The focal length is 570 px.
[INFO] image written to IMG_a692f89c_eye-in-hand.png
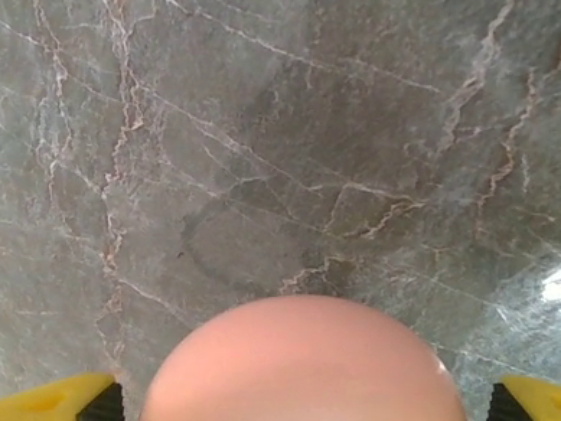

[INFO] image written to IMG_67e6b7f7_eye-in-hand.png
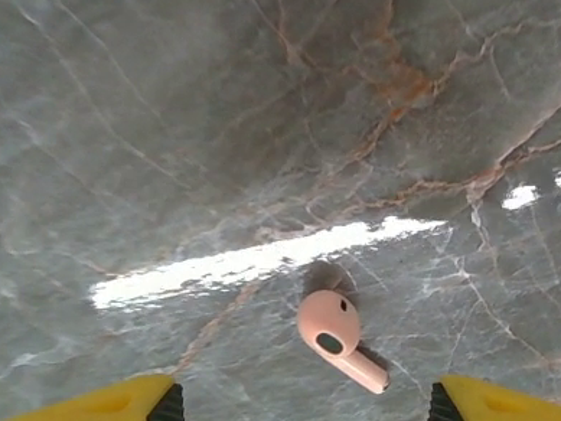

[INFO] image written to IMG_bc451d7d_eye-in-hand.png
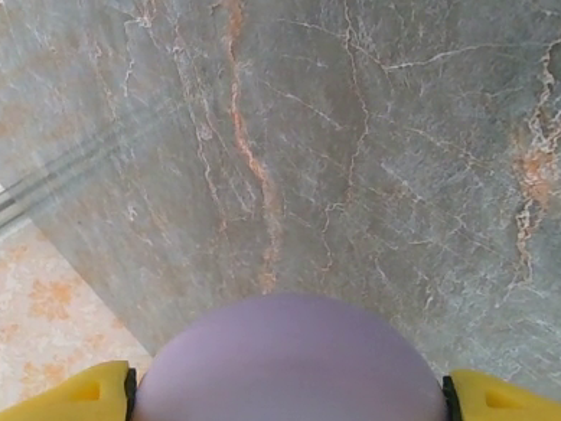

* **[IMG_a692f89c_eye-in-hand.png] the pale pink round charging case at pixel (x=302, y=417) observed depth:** 72 mm.
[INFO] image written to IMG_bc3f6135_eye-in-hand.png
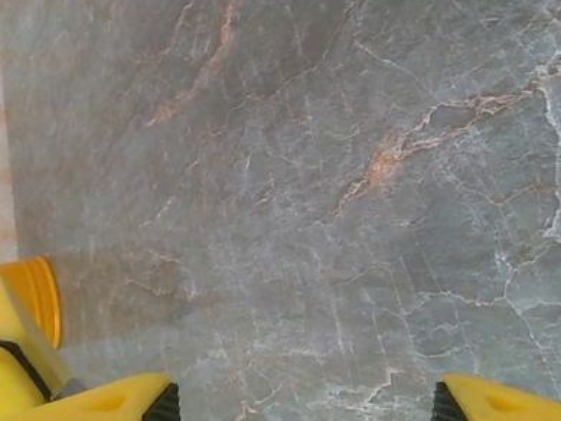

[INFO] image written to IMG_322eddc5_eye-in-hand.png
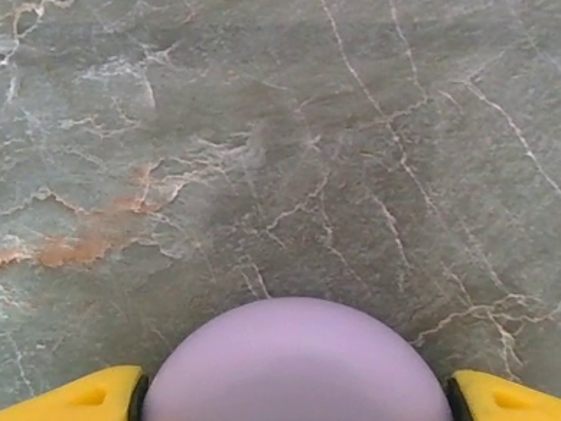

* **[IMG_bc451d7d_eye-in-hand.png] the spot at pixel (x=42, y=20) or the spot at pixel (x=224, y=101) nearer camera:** The spot at pixel (x=224, y=101).
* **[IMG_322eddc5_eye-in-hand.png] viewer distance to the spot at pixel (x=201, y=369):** 81 mm.
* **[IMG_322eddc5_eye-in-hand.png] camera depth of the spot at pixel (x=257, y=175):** 94 mm.
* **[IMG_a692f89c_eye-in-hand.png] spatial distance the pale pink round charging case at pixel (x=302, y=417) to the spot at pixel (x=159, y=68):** 69 mm.
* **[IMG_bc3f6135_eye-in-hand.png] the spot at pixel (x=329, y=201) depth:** 215 mm.
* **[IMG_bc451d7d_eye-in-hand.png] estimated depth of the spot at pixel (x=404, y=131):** 149 mm.
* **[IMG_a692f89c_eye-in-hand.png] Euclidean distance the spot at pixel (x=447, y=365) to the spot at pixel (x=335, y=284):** 32 mm.
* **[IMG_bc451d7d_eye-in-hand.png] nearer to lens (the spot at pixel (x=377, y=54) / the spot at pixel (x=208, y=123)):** The spot at pixel (x=377, y=54).
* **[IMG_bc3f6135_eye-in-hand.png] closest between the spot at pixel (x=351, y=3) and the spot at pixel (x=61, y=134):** The spot at pixel (x=351, y=3).
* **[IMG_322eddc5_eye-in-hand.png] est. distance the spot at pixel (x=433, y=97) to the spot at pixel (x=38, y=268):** 74 mm.
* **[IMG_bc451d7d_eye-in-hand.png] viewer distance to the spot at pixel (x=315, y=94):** 166 mm.
